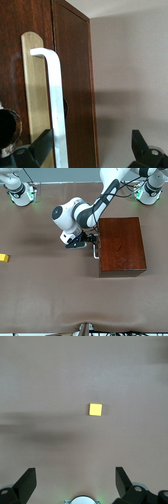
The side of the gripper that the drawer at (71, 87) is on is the left.
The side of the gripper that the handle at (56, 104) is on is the left.
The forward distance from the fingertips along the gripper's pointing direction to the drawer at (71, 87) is 7 centimeters.
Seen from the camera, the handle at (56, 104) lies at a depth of 14 centimeters.
